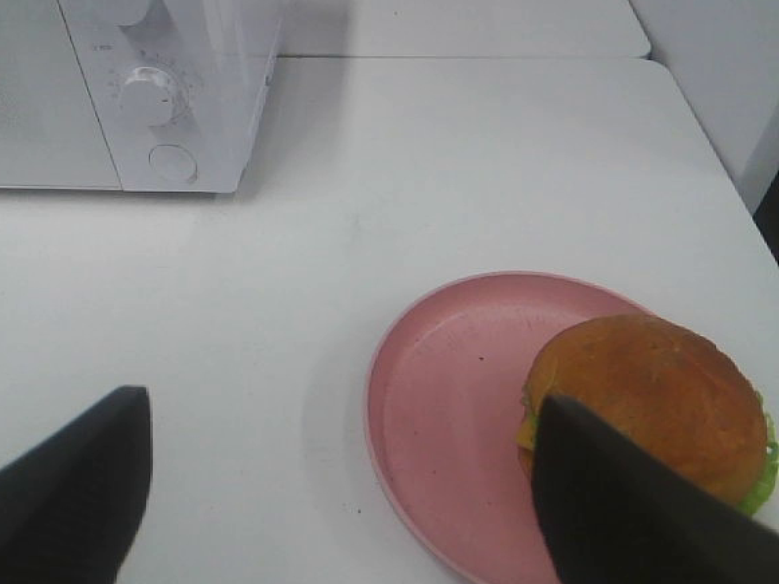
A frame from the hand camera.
[INFO] the burger at (650, 402) forward distance from tips along the approach axis: 14.8 centimeters
[INFO] sideways alignment to the burger at (650, 402): right 13.3 centimeters
[INFO] the pink plate at (456, 407) ahead of fingertips along the gripper's pointing direction: 24.3 centimeters
